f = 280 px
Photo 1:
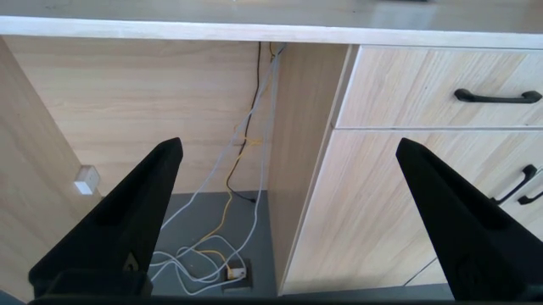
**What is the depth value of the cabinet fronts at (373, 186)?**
53.8 cm

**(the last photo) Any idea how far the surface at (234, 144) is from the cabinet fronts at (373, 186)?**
65.4 cm

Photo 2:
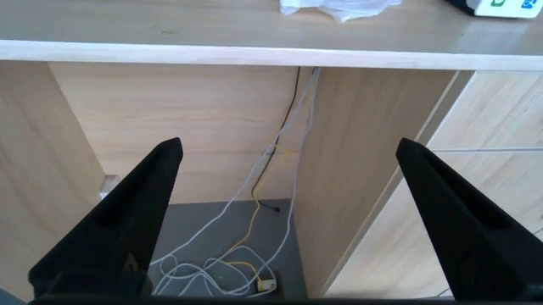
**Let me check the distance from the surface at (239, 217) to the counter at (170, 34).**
101.0 cm

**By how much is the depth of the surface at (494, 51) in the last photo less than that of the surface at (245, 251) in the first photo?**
80.7 cm

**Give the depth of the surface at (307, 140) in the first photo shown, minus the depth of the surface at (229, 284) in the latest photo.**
-51.4 cm

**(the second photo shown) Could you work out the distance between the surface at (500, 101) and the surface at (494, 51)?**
7.7 cm

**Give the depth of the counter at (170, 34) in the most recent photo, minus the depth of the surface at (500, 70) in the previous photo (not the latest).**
-10.4 cm

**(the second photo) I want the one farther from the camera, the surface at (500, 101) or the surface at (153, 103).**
the surface at (153, 103)

